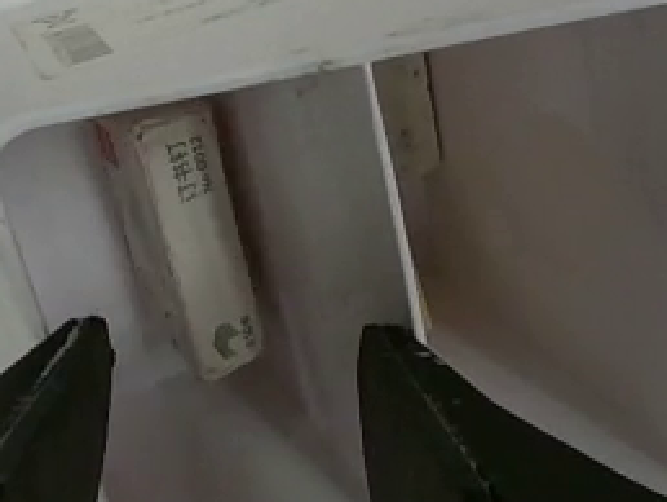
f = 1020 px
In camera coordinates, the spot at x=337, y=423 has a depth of 187 mm.
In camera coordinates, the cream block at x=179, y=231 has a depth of 186 mm.
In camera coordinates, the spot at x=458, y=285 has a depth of 241 mm.
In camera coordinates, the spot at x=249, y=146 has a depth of 176 mm.
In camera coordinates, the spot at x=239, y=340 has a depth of 201 mm.
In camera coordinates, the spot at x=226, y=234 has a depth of 191 mm.
